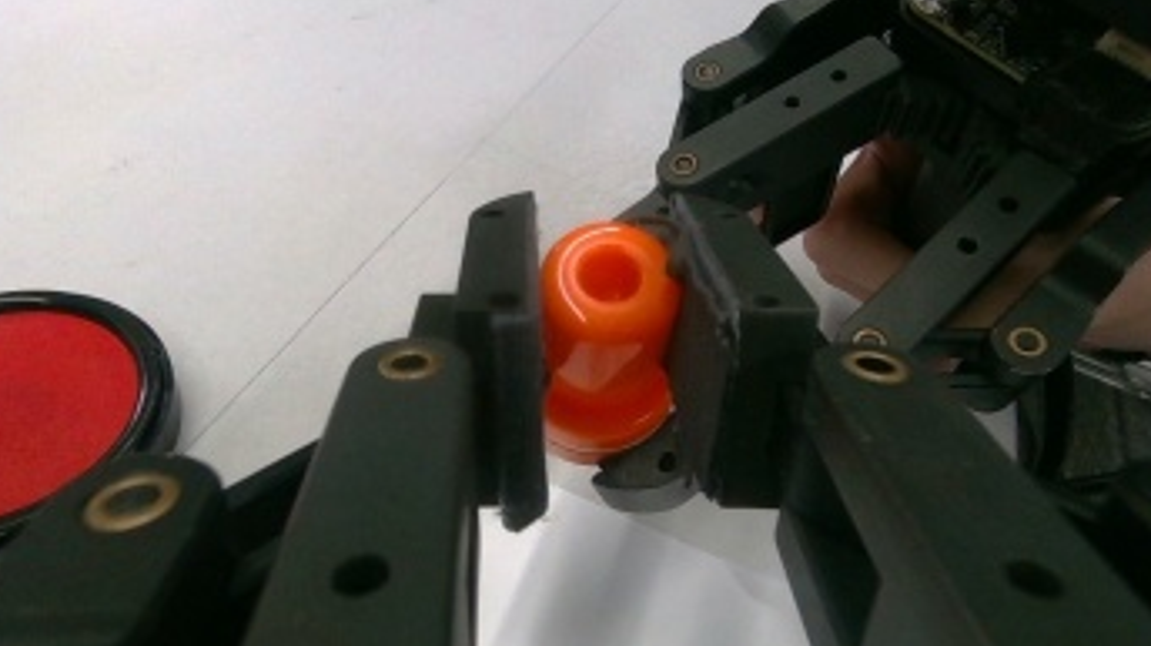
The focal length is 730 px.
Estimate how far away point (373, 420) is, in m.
0.069
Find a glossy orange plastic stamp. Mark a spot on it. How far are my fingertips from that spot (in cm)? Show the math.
Where the fingertips would meet: pixel (584, 296), depth ≈ 10.8 cm
Glossy orange plastic stamp: pixel (607, 286), depth ≈ 10.6 cm
Ahead = object depth − fingertip depth = 10.6 − 10.8 = -0.2 cm
Right of the fingertips ≈ 0.3 cm
Down from the fingertips ≈ -0.2 cm
Total distance = √(ahead² + right² + down²) = √((-0.2)² + 0.3² + (-0.2)²) = 0.4 cm
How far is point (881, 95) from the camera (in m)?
0.134
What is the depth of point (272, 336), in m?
0.197
